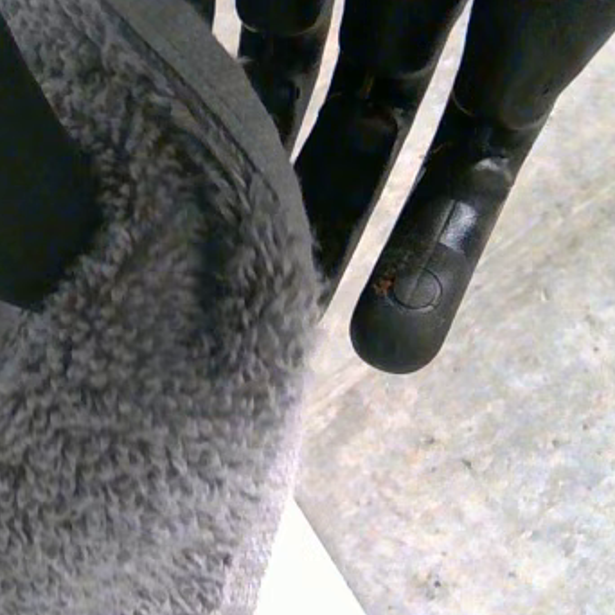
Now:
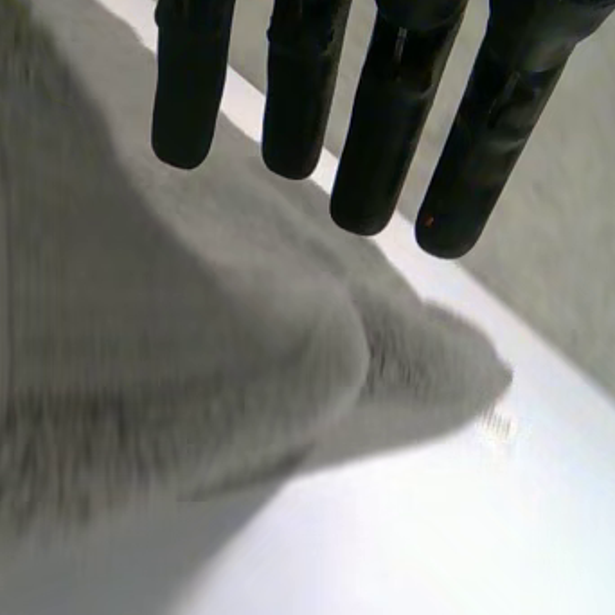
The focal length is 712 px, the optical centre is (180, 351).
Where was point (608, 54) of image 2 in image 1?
[573, 574]
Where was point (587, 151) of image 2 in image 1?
out of view
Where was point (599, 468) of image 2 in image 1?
out of view
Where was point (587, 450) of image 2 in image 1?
out of view
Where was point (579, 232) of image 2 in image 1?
out of view
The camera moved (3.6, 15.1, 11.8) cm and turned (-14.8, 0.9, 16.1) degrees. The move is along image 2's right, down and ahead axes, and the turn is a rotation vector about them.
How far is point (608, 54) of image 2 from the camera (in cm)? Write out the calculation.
Same point in image 1: (573, 574)
Lens distortion: too large to triangulate
Depth: about 51.5 cm
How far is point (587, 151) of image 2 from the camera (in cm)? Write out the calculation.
Same point in image 1: out of view, so can't triangulate
Depth: about 53.8 cm
